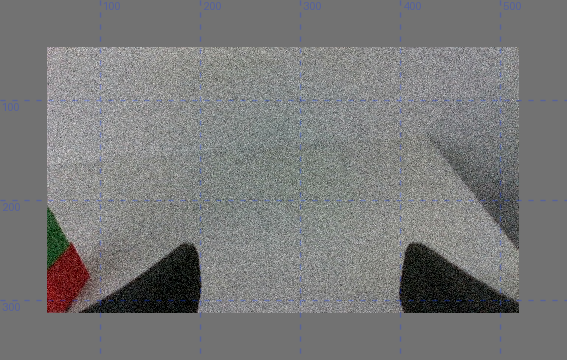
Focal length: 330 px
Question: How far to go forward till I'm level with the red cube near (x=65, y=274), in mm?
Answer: Estimated 191 millimetres.

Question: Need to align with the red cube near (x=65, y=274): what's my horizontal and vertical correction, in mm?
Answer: Translate 234 millimetres to the left and 140 millimetres down.

